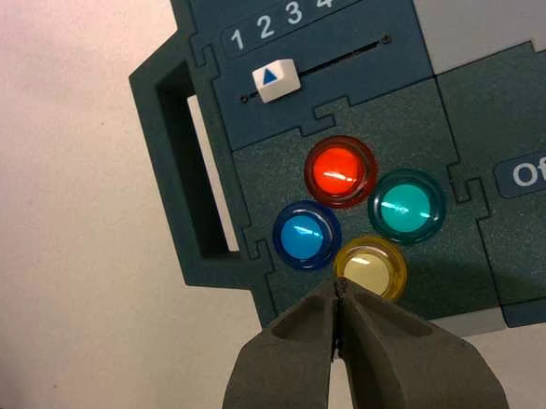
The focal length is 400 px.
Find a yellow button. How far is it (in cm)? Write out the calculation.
Position in the image: (372, 266)
Edge pixels: (340, 248), (407, 279)
Span in pixels = √((407 − 340)² + (279 − 248)²) = 74 px
Real span ≈ 3.2 cm
Distance from the camera = focal length × real span / span in pixels = 400 × 3.2 / 74 = 17.3 cm
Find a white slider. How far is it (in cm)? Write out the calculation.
Position in the image: (277, 78)
Edge pixels: (256, 88), (296, 70)
Span in pixels = √((296 − 256)² + (88 − 70)²) = 44 px
Real span ≈ 1.9 cm
Distance from the camera = focal length × real span / span in pixels = 400 × 1.9 / 44 = 17.3 cm
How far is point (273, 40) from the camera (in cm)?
18.2
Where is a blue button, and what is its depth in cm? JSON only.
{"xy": [307, 236], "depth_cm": 17.7}
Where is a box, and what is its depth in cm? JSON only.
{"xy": [200, 270], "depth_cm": 20.2}
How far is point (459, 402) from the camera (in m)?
0.07
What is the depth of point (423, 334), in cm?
8.9
